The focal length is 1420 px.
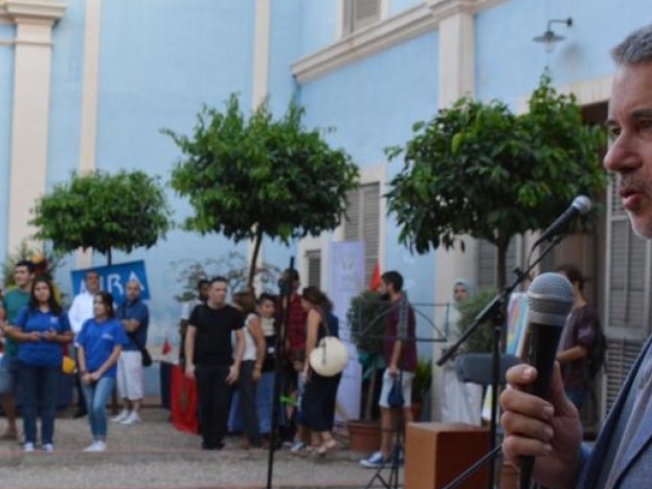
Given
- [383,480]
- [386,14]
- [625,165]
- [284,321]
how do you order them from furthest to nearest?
[386,14]
[383,480]
[284,321]
[625,165]

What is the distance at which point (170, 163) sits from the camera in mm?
21781

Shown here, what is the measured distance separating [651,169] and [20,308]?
43.8 feet

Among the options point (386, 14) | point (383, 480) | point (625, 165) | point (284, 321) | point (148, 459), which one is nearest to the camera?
point (625, 165)

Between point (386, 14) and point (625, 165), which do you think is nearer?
point (625, 165)

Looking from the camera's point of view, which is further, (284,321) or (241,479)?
(241,479)

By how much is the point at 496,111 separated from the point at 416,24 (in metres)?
5.69

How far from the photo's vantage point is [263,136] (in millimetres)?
15199

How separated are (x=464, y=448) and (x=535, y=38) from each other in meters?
6.97

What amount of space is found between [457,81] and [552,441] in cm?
1369

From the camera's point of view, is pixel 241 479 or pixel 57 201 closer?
pixel 241 479

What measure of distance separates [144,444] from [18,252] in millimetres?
6557

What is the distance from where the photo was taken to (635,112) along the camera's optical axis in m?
2.09

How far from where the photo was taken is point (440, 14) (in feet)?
53.6

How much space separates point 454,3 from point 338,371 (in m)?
4.84

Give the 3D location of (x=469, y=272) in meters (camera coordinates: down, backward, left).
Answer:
(0.30, -15.59, -1.55)

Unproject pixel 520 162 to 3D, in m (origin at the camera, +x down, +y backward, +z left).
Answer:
(-0.65, -11.36, -1.53)

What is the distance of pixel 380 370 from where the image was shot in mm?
14538

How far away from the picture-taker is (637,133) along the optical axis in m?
2.10

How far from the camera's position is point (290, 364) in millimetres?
14990

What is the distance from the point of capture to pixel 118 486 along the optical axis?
11586 mm

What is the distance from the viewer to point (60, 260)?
2068cm

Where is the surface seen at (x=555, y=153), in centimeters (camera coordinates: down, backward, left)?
(-71, -1127, -179)
